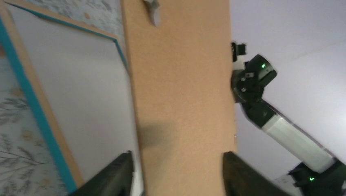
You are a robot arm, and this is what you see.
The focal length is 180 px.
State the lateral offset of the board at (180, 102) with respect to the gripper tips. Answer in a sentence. Seen from the wrist camera, the board at (180, 102) is offset from the fingertips by 0.1 inches to the right.
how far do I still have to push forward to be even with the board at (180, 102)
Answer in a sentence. The forward distance from the fingertips along the gripper's axis to the board at (180, 102) is 2.1 inches.
